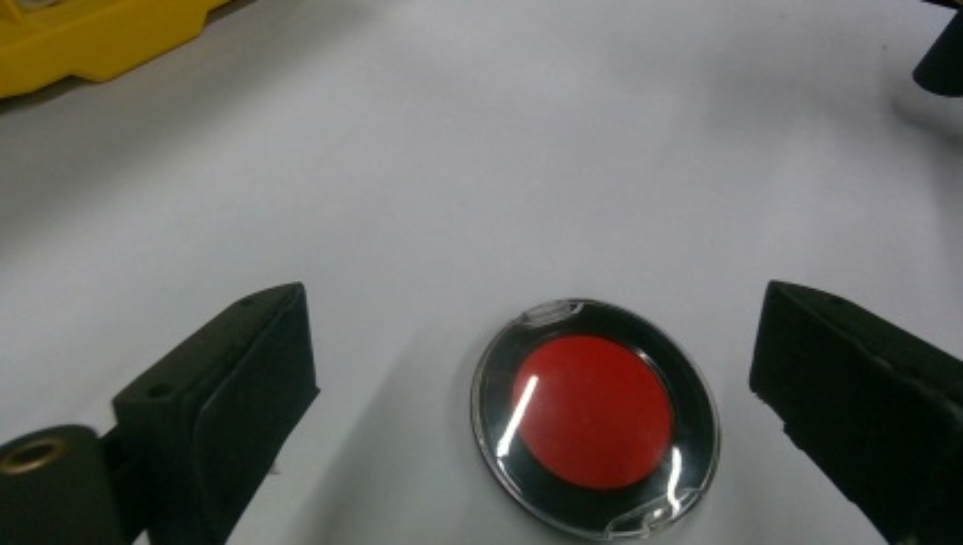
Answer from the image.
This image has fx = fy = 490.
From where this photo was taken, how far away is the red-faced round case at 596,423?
Roughly 4.9 inches.
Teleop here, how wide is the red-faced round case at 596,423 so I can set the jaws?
2.5 inches, roughly.
